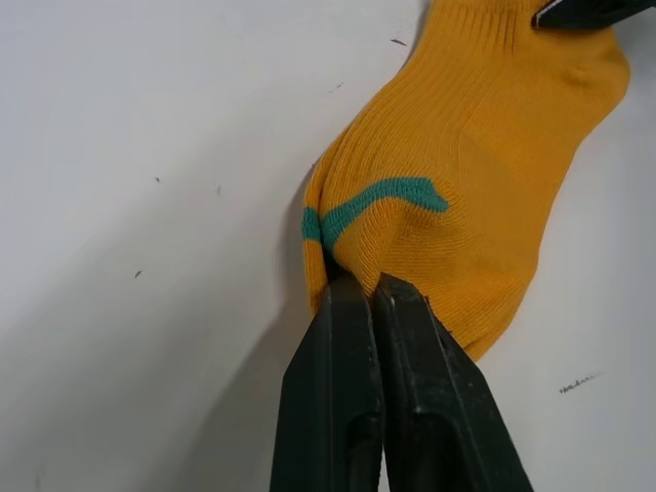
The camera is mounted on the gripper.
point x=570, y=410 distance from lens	0.12 m
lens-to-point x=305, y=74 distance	0.15 m
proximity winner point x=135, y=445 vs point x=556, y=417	point x=135, y=445
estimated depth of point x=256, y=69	0.15 m
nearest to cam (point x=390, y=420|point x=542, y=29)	point x=390, y=420
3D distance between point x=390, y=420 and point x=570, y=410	0.09 m
